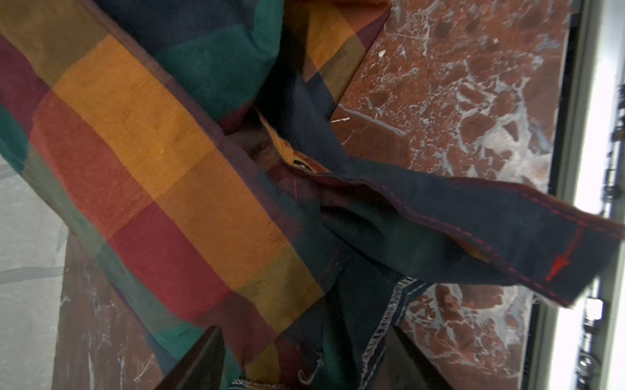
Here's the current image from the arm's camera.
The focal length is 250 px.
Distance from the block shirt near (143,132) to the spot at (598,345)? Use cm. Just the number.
22.1
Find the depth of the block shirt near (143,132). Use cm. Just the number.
10.0
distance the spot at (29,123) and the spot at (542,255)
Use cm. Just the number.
19.6
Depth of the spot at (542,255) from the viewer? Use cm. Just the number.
8.4
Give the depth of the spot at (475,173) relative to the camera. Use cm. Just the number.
14.5
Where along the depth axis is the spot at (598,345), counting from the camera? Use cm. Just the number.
11.8
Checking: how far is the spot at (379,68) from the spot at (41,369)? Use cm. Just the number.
81.8
